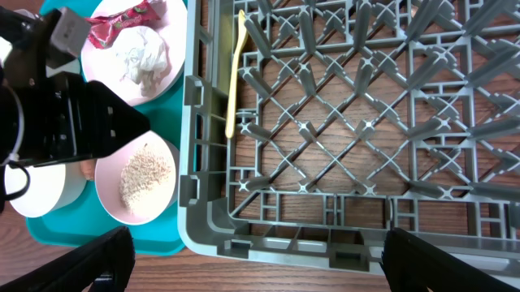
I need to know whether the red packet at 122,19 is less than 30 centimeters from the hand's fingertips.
No

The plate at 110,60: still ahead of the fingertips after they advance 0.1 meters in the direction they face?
Yes

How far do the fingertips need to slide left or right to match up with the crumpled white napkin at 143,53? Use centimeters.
Left: 15.5 centimeters

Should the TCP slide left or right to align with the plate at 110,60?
Left

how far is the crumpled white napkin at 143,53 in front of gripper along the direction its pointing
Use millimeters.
297 millimeters

